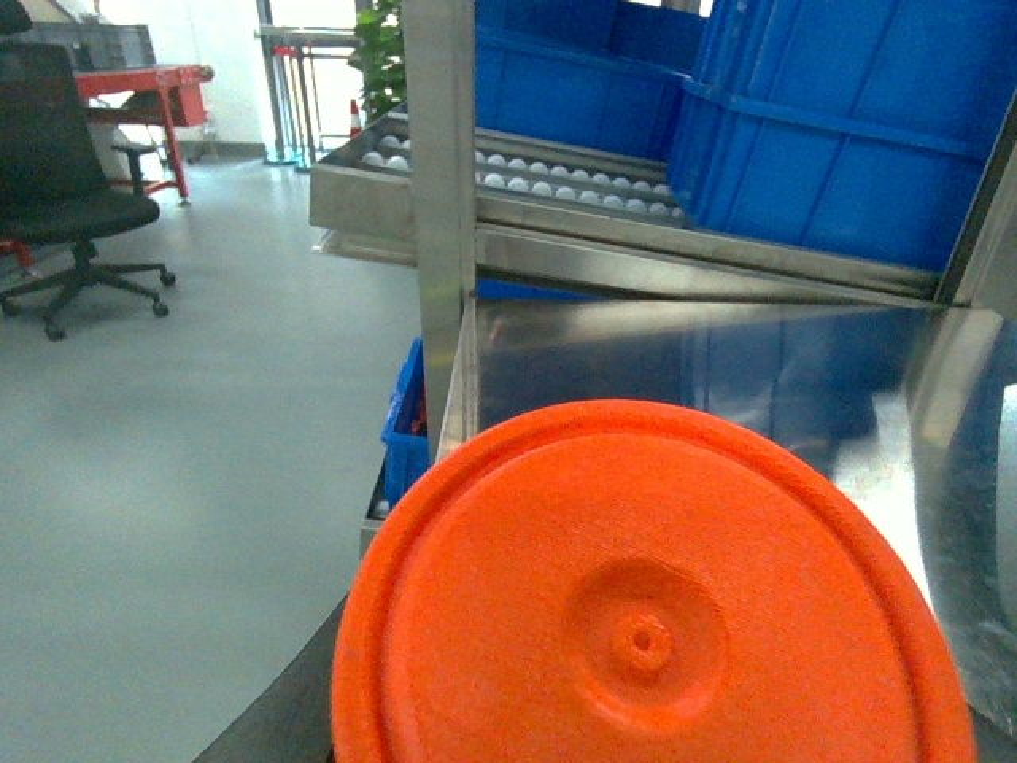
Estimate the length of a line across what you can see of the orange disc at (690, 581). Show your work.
Actual size ≈ 5.9 cm
Endpoints: (356, 581), (912, 581)
Size in the image = 912 - 356 = 556 px
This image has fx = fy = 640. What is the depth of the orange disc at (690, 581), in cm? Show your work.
Depth = focal length × actual size / size in the image = 640 × 5.9 / 556 = 6.8 cm
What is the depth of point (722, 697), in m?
0.066
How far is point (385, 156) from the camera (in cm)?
101.6
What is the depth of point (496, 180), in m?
0.943
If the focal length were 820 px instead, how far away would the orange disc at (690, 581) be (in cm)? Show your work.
Depth = focal length × actual size / size in the image = 820 × 5.9 / 556 = 8.7 cm
